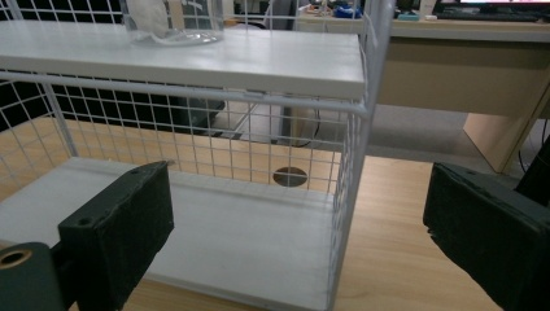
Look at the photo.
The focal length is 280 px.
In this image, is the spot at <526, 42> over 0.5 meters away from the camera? yes
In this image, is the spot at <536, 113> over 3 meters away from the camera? no
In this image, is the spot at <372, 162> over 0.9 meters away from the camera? no
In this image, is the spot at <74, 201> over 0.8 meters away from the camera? no
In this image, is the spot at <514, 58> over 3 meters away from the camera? no
